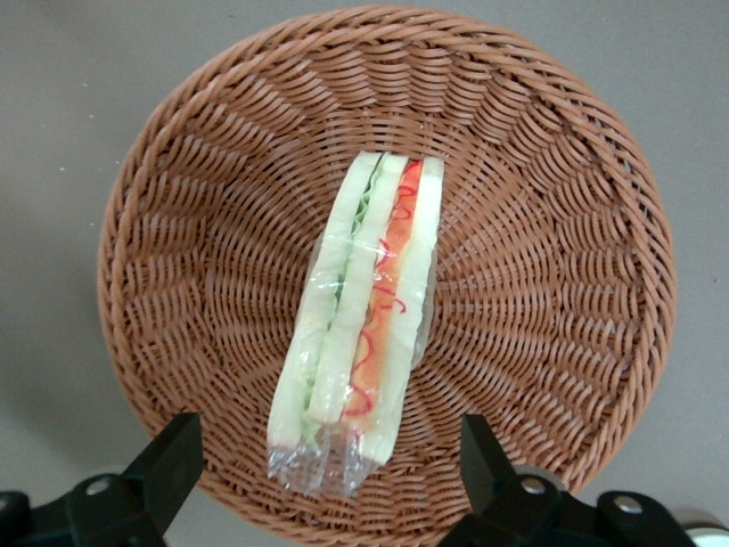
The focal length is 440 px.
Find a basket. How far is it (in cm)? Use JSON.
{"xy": [555, 287], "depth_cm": 25.9}
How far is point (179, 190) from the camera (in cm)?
23.7
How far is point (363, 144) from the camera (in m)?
0.245
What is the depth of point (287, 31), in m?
0.194
